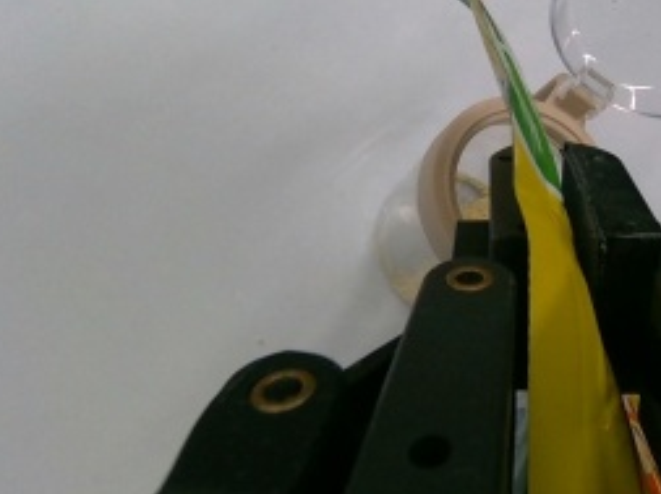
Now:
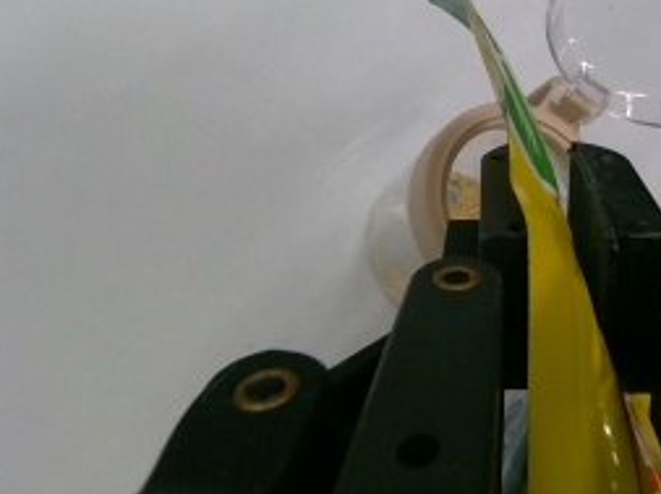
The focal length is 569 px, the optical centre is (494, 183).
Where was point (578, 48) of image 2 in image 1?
[581, 40]
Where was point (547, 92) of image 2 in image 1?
[552, 89]
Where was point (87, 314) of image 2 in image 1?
[101, 312]
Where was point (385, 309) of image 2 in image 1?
[397, 310]
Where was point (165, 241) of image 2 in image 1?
[178, 241]
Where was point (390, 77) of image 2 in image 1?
[398, 81]
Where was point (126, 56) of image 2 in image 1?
[141, 61]
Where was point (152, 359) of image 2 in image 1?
[165, 357]
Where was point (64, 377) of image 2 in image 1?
[78, 374]
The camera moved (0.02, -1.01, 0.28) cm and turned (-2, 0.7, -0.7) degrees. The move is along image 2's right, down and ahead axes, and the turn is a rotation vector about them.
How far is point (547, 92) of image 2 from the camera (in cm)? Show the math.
Same point in image 1: (552, 89)
Lens distortion: small
With the camera's turn undone = (552, 89) rotated by (2, -0.7, 0.7) degrees = (547, 69)
Shift in y = 69 - 92 = -23 px
Pixels from centre = 69 - 183 = -114 px
Depth = (focal length * move down - pixels from centre * move ahead) / shift = (569 * (-1.01) - (-114) * 0.28) / (-23) = (-574.69 - (-31.92)) / (-23) = -542.77 / (-23) = 23.6 cm
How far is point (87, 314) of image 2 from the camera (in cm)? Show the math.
Same point in image 1: (101, 312)
Lens distortion: small
With the camera's turn undone = (101, 312) rotated by (2, -0.7, 0.7) degrees = (92, 287)
Shift in y = 287 - 314 = -27 px
Pixels from centre = 287 - 183 = 104 px
Depth = (focal length * move down - pixels from centre * move ahead) / shift = (569 * (-1.01) - 104 * 0.28) / (-27) = (-574.69 - 29.12) / (-27) = -603.81 / (-27) = 22.4 cm
